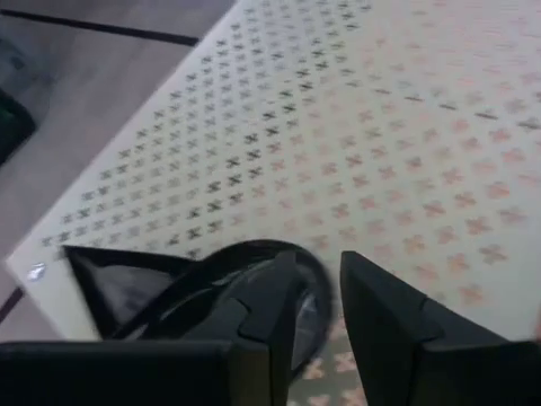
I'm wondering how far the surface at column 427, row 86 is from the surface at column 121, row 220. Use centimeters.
The 3D distance between the surface at column 121, row 220 and the surface at column 427, row 86 comes to 16.4 centimetres.

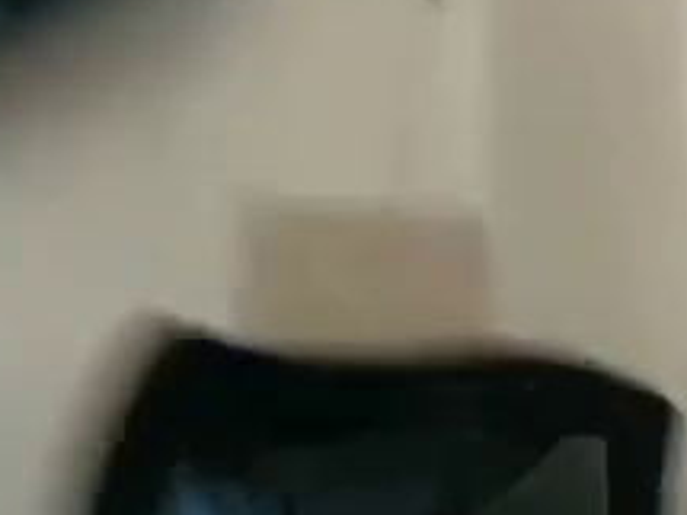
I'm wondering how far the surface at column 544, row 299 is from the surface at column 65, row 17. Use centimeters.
The 3D distance between the surface at column 65, row 17 and the surface at column 544, row 299 comes to 10.2 centimetres.

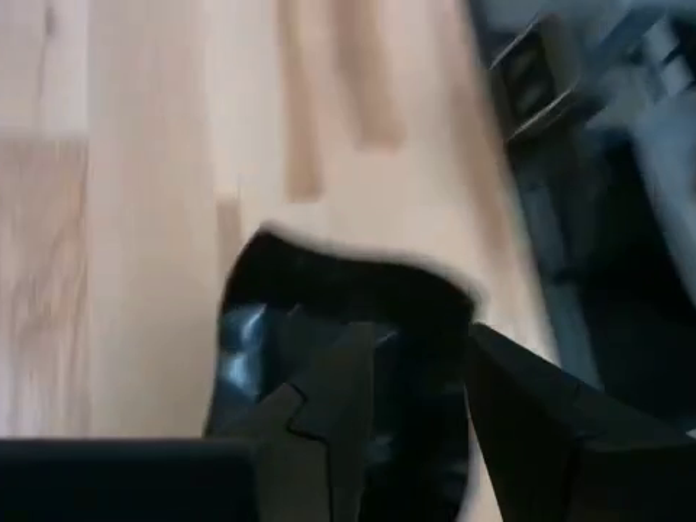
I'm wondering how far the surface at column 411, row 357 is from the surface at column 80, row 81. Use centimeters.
The 3D distance between the surface at column 80, row 81 and the surface at column 411, row 357 comes to 16.7 centimetres.

